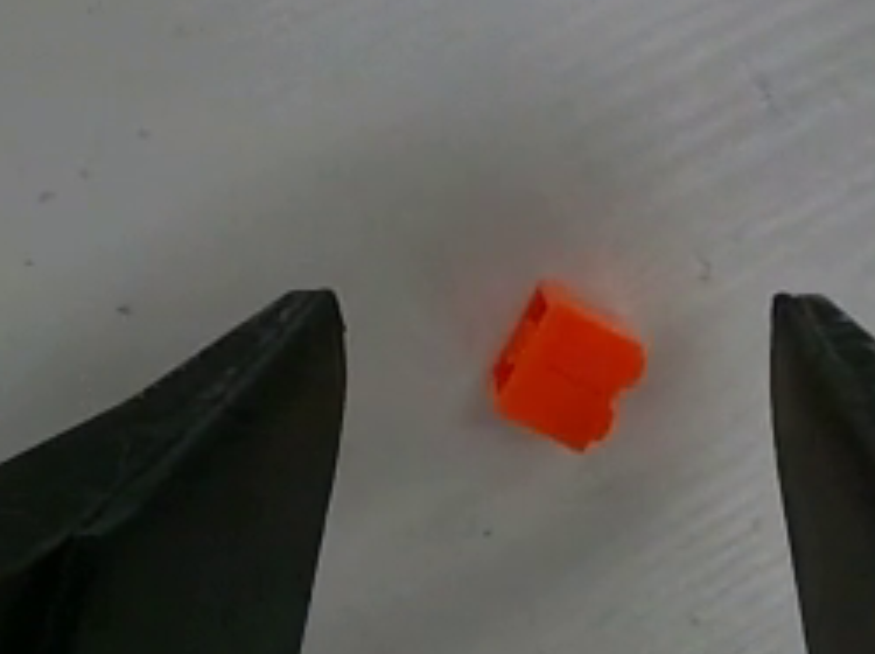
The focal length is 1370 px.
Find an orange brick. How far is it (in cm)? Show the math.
Position in the image: (568, 365)
Opposite edges: (531, 430), (600, 313)
Size in the image = sqrt((600 - 531)**2 + (430 - 313)**2) = 136 px
Real size ~ 1.7 cm
Distance = focal length * real size / size in the image = 1370 * 1.7 / 136 = 17.1 cm
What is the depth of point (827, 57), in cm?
18.7
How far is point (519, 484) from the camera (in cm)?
18.8
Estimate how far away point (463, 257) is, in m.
0.18
